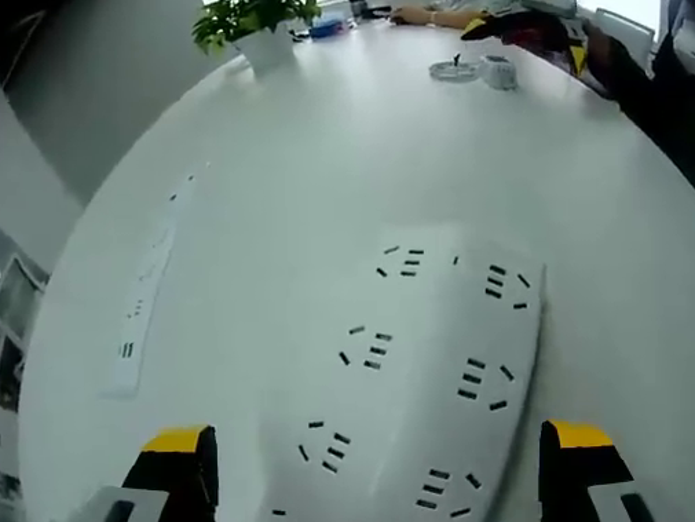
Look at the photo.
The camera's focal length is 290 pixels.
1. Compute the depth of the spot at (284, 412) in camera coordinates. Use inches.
Roughly 4.9 inches.
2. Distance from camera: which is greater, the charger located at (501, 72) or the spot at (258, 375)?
The charger located at (501, 72).
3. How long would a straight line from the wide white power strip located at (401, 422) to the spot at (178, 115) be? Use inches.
Roughly 38.0 inches.
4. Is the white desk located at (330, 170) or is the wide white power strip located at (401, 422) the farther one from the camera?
The white desk.
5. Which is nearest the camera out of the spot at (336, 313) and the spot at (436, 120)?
The spot at (336, 313).
